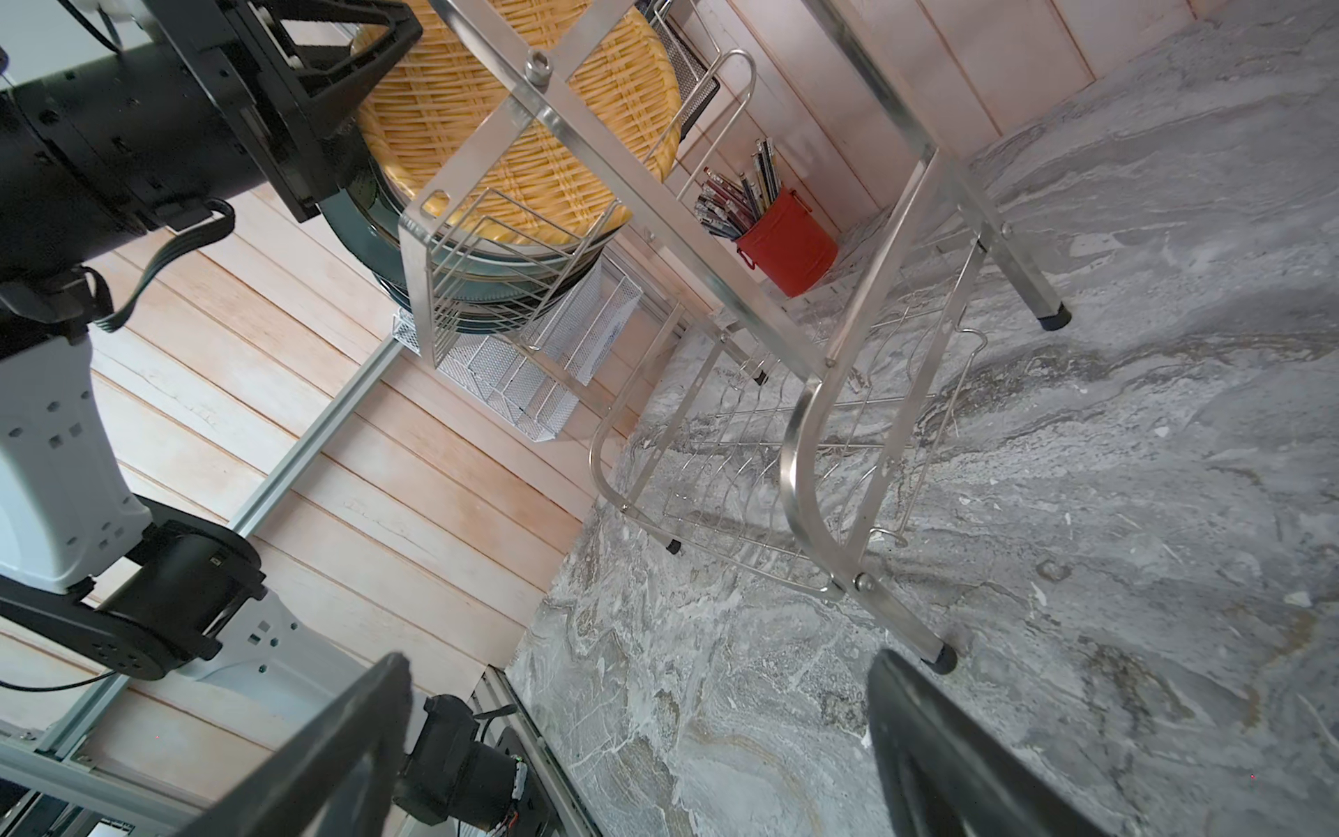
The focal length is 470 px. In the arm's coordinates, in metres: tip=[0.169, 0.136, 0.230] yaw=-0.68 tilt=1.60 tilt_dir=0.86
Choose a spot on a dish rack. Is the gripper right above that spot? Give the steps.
Dish rack: pixel (804, 436)
Where the gripper would land: below the picture
Offset right in the picture ≈ 0.041 m
Offset up in the picture ≈ 0.132 m
Picture right, in the arm's axes = (cos(yaw), sin(yaw)) = (cos(-0.68), sin(-0.68)) = (0.778, -0.629)
Picture up, in the arm's axes = (-sin(yaw), cos(yaw)) = (0.629, 0.778)
Move = offset right × picture right + offset up × picture up = 0.041 × (0.778, -0.629) + 0.132 × (0.629, 0.778) = (0.115, 0.077) m
Goal = tip + move = (0.169, 0.136) + (0.115, 0.077) = (0.284, 0.213) m
Distance to move = √(0.115² + 0.077²) = 0.138 m
Lined up (within 0.02 m)? 0.138 ≥ 0.02, so no
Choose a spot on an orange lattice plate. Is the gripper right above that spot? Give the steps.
Orange lattice plate: pixel (547, 178)
Where the gripper would land: below the picture
Offset right in the picture ≈ 0.035 m
Offset up in the picture ≈ 0.246 m
Picture right, in the arm's axes = (cos(yaw), sin(yaw)) = (cos(-0.68), sin(-0.68)) = (0.778, -0.629)
Picture up, in the arm's axes = (-sin(yaw), cos(yaw)) = (0.629, 0.778)
Move = offset right × picture right + offset up × picture up = 0.035 × (0.778, -0.629) + 0.246 × (0.629, 0.778) = (0.182, 0.169) m
Goal = tip + move = (0.169, 0.136) + (0.182, 0.169) = (0.351, 0.305) m
Distance to move = √(0.182² + 0.169²) = 0.248 m
Lined up (within 0.02 m)? 0.248 ≥ 0.02, so no
